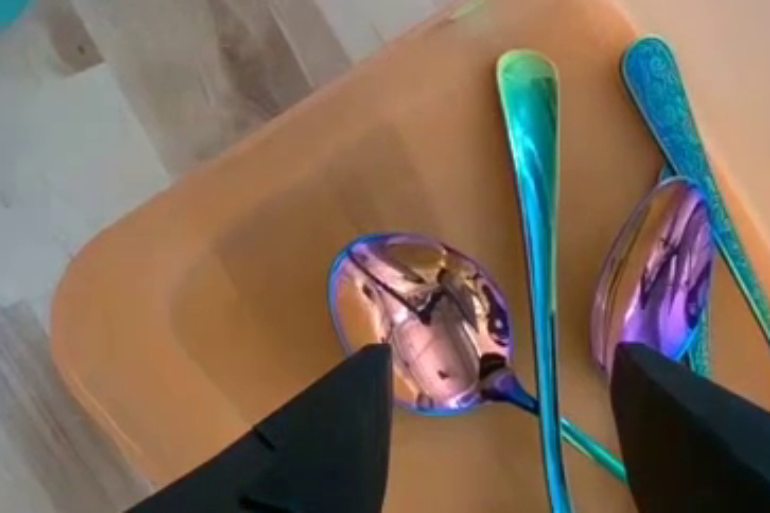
[request] If you numbered the teal handle at pixel (654, 83) and the utensil at pixel (418, 299) from right to left, which would get number 1: the teal handle at pixel (654, 83) or the utensil at pixel (418, 299)?
[reply] The teal handle.
[request] A lid slides in horizontally and hides the teal handle at pixel (654, 83) only after hiding the utensil at pixel (418, 299). From which side of the image does it enter: left or right?
[reply] Left.
[request] A person stands in front of the camera, facing it. Which of their hands, left or right, is nearer to the orange tray at pixel (191, 321)?
[reply] Right.
